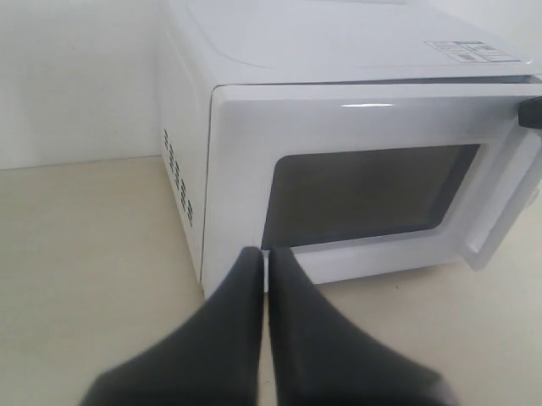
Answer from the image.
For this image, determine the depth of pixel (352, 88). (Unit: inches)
Close to 14.0 inches.
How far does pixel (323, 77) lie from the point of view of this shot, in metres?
0.365 metres.
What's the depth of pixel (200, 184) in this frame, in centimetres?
Somewhere near 40.1 centimetres.
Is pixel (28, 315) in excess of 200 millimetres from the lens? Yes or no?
Yes.
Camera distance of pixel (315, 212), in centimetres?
I'd say 42.4 centimetres.
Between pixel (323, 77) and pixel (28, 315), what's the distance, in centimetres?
They're about 37.9 centimetres apart.
